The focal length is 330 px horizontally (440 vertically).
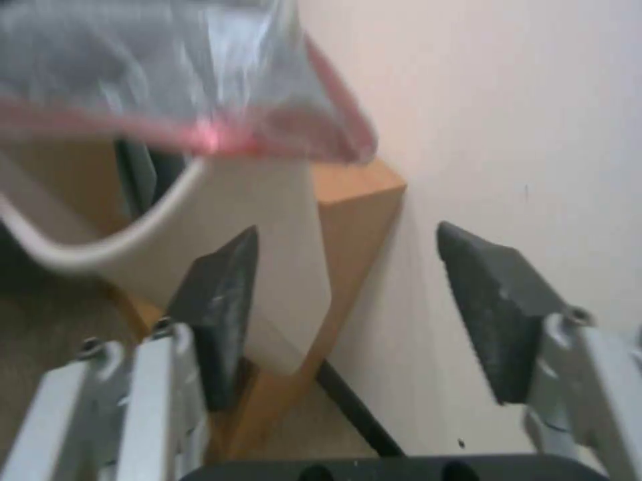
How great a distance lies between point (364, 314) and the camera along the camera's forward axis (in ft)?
2.47

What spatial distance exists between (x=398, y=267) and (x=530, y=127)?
0.31 metres

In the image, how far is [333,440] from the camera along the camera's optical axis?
747 millimetres

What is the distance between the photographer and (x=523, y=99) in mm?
543

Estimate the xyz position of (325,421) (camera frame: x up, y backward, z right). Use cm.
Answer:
(-32.7, -76.8, 0.9)

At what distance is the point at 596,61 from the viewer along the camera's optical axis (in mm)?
484

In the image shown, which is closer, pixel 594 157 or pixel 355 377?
pixel 594 157

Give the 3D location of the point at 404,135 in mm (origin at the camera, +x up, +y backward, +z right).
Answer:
(156, -650, 167)

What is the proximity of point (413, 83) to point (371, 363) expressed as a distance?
471mm

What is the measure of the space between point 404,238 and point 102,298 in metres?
0.66

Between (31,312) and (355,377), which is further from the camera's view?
(355,377)

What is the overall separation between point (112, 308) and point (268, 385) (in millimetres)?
400

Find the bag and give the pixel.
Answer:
(167, 73)

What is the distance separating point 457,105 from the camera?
59.7 cm

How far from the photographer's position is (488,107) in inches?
22.51

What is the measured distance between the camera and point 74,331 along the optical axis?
629 mm

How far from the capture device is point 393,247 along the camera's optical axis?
2.278 ft
